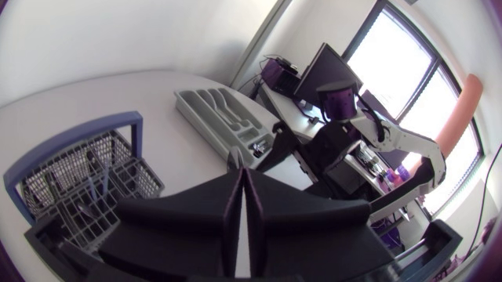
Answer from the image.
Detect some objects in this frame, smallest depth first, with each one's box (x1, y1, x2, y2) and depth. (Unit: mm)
1. gray cutlery tray: [175, 88, 274, 168], 590 mm
2. black computer monitor: [294, 42, 362, 107], 1141 mm

